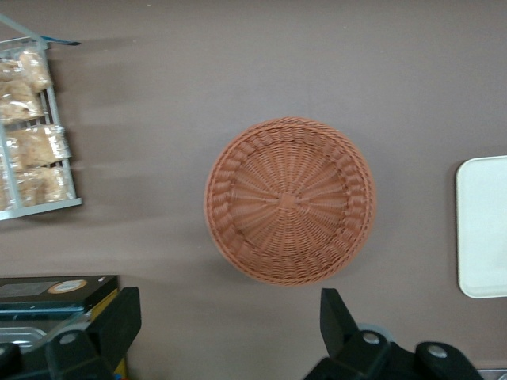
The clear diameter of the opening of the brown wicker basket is 27 cm.
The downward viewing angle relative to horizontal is 84°.
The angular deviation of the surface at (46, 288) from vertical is 1°.
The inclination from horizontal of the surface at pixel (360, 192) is 58°.
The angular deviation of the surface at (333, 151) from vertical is 33°.
